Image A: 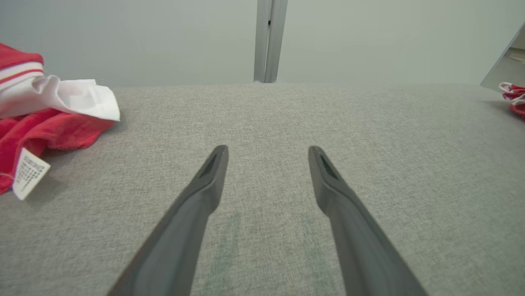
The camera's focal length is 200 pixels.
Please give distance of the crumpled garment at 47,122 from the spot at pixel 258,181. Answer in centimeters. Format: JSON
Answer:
{"answer_cm": 16.6}
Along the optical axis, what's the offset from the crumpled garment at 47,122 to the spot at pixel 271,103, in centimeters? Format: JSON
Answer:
{"answer_cm": 11.4}
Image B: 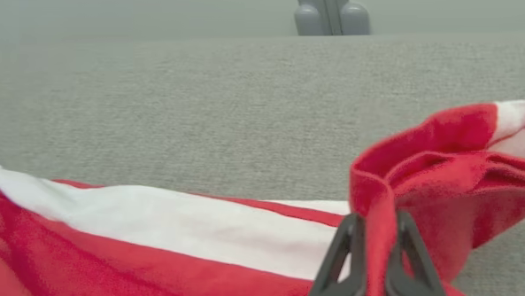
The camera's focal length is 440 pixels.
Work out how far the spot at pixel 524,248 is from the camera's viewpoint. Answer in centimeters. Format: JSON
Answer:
{"answer_cm": 17.5}
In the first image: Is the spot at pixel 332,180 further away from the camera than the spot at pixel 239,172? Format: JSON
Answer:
{"answer": false}
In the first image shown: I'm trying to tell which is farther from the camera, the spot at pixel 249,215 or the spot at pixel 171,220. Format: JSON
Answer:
{"answer": "spot at pixel 249,215"}
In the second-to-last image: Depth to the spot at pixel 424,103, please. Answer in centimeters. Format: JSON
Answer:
{"answer_cm": 30.2}
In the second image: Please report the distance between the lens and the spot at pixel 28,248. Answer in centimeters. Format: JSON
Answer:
{"answer_cm": 21.3}
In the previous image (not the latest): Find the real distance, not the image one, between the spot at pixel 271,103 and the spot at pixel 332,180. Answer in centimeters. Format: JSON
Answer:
{"answer_cm": 19.1}
